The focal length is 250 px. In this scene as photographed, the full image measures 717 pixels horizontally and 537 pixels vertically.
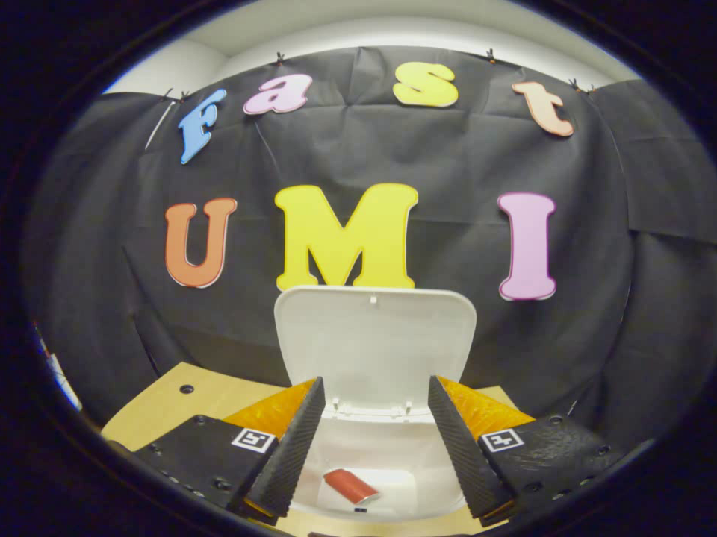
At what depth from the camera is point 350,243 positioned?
0.551 m

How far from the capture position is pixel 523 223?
47.2 cm

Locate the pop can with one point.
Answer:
(350, 485)

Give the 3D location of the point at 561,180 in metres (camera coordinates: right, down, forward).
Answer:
(0.535, -0.284, 0.429)

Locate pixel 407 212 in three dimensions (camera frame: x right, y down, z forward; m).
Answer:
(0.109, -0.146, 0.527)

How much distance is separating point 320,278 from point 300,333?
36.8 cm

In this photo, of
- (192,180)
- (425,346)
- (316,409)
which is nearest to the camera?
(316,409)

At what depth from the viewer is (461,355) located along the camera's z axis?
0.658 ft

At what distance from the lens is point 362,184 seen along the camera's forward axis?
0.534m

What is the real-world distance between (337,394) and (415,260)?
39.1cm

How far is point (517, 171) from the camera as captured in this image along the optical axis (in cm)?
46.9

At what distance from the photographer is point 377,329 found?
0.203 m

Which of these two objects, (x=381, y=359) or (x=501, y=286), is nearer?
(x=381, y=359)

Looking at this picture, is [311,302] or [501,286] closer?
[311,302]

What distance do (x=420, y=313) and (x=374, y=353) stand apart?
62 millimetres

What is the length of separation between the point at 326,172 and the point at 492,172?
41.2 centimetres

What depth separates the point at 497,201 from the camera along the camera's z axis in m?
0.491

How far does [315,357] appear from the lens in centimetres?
21.6
